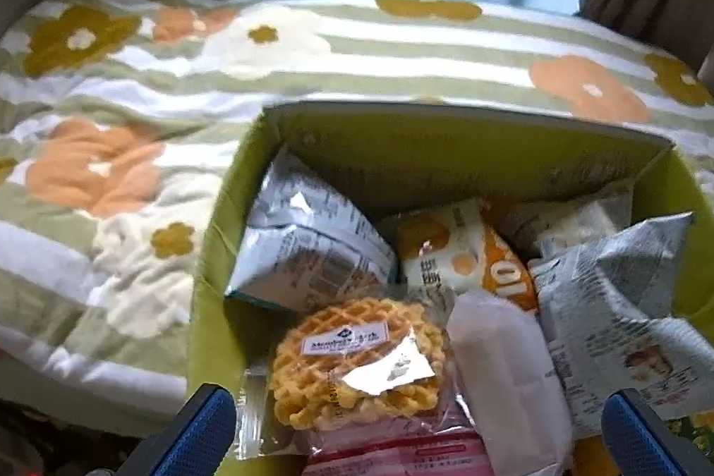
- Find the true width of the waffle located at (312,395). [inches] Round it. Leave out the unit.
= 3
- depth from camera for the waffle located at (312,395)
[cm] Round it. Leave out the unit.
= 18
